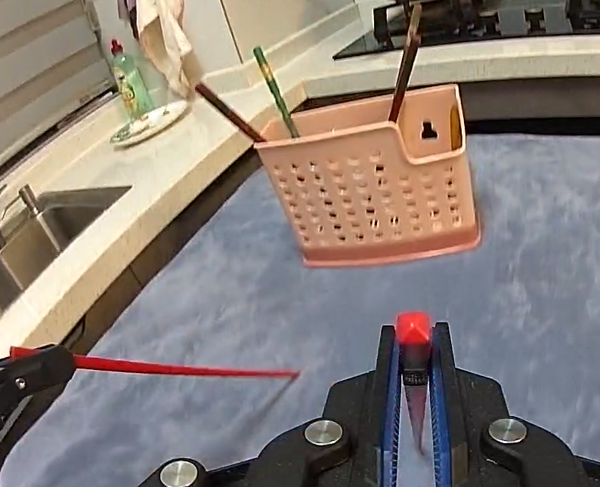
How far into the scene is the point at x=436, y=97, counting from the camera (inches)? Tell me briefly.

Roughly 15.8 inches from the viewpoint.

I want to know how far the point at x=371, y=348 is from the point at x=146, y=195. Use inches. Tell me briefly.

~17.7 inches

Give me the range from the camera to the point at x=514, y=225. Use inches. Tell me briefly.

It's roughly 17.1 inches from the lens.

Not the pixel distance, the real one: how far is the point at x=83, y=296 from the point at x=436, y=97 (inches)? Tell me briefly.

Around 18.9 inches.

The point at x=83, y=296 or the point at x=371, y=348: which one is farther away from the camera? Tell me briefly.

The point at x=83, y=296.

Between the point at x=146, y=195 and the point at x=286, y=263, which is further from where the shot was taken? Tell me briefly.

The point at x=146, y=195.

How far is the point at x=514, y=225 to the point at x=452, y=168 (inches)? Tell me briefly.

It comes to 4.2 inches.

